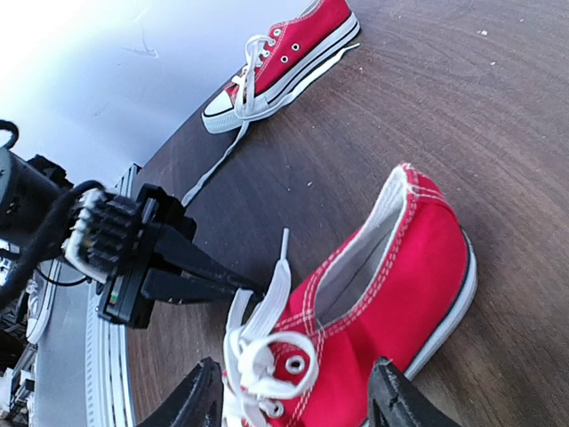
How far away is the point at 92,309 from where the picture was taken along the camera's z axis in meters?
0.405

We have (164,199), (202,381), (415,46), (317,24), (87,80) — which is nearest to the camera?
(202,381)

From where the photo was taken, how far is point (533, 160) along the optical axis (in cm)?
14.9

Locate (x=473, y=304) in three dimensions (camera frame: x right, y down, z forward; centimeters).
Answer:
(10.1, 5.1, 13.8)

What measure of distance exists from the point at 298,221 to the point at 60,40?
0.578 m

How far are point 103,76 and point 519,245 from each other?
668 mm

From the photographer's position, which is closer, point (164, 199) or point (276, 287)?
point (276, 287)

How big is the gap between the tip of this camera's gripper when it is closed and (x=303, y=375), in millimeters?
44

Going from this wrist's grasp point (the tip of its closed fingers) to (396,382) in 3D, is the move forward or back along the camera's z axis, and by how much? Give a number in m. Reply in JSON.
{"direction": "back", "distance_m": 0.020}

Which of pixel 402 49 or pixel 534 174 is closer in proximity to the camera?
pixel 534 174

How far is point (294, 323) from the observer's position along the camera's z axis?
133 mm

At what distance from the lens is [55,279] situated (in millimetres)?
617

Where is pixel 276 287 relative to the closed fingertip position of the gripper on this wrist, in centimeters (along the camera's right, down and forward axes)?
(-0.8, -1.8, 4.9)

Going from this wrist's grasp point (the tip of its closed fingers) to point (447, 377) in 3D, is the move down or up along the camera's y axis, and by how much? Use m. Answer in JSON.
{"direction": "down", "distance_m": 0.033}

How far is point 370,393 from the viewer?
0.296ft

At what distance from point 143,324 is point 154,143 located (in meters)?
0.510

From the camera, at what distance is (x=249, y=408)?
5.19 inches

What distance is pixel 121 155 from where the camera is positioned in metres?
0.595

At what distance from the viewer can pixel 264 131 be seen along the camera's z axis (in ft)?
1.137

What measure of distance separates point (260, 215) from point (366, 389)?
186 mm

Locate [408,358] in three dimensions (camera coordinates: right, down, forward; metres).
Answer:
(0.055, 0.066, 0.119)

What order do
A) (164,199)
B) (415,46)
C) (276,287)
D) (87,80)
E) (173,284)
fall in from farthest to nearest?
(87,80), (415,46), (164,199), (173,284), (276,287)

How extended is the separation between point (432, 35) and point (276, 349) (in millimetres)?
326

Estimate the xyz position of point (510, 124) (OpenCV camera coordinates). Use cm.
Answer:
(15.8, -6.2, 16.9)

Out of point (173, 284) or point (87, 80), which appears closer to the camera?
point (173, 284)

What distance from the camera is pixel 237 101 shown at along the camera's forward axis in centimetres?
33.2

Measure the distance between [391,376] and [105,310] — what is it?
17.5cm
